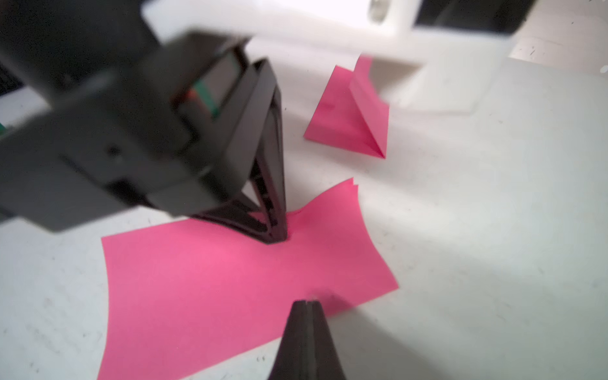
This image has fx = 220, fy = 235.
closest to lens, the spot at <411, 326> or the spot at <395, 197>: the spot at <411, 326>
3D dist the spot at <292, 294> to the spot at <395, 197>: 0.099 m
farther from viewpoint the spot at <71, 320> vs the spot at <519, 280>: the spot at <519, 280>
